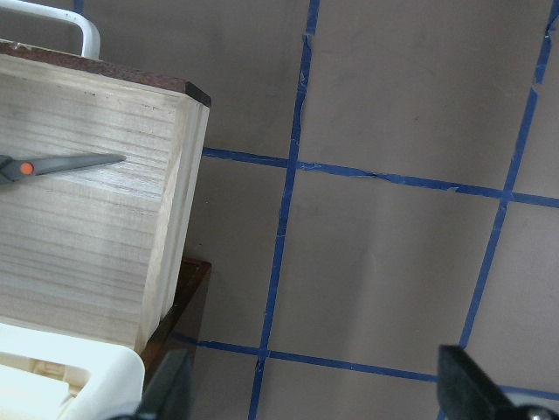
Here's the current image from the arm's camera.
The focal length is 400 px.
Q1. How far is the scissors near (14,170) in front of your fingers, counting only the gripper's forward direction?
A1. 7.7 in

Q2. How far is the white bar handle near (92,39) in front of your fingers, counting only the gripper's forward direction?
A2. 6.2 in

Q3. Determine the lateral and vertical displacement of the end effector required to align it with the scissors near (14,170) in the end effector's frame.
A3. 9.6 in left, 3.0 in up

Q4. Which side would I find the white bar handle near (92,39) on relative to my fingers, left or right?
A4. left

